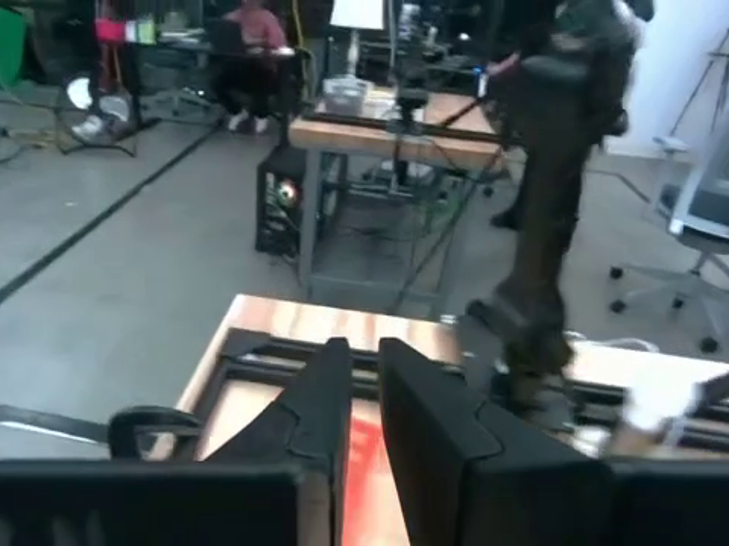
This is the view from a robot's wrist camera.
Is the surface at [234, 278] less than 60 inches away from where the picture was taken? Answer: no
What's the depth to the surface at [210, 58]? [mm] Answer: Looks like 4242 millimeters.
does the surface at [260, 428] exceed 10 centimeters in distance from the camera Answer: no
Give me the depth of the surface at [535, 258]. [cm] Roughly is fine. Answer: Estimated at 53 centimeters.
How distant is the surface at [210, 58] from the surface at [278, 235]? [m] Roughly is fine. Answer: Straight line: 2.57 meters.
